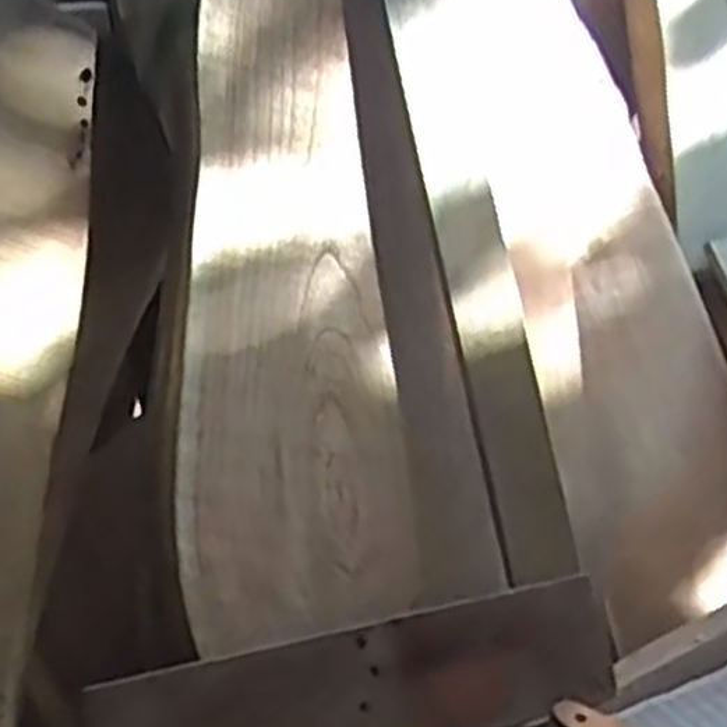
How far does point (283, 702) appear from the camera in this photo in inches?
26.05

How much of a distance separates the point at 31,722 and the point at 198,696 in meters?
0.114

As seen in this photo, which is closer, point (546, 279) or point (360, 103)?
point (360, 103)

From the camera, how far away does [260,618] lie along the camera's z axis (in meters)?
0.686

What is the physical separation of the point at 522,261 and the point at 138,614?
42.9 centimetres

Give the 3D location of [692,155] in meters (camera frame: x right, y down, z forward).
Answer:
(0.332, -0.211, 1.099)

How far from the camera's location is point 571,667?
728mm

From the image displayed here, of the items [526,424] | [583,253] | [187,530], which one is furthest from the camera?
[583,253]

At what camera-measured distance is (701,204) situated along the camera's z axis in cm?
108.7

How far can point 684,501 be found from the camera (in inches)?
38.36

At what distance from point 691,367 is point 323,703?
20.39 inches

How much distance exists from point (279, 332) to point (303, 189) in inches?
4.31

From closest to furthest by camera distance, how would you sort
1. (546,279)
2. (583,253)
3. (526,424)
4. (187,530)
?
1. (187,530)
2. (526,424)
3. (546,279)
4. (583,253)

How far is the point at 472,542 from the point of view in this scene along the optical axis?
750mm

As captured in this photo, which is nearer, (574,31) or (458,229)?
(458,229)

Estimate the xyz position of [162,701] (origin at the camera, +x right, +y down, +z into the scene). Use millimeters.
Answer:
(-119, 201, 631)

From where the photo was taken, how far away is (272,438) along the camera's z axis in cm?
70.7

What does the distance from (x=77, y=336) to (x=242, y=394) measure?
11.5cm

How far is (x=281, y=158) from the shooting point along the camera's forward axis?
0.752 metres

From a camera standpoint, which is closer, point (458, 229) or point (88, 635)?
point (88, 635)

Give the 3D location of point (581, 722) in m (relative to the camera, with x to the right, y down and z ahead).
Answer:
(0.132, 0.219, 0.666)

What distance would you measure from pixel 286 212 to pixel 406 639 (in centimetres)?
30.2

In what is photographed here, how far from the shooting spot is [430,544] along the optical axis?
74.5cm
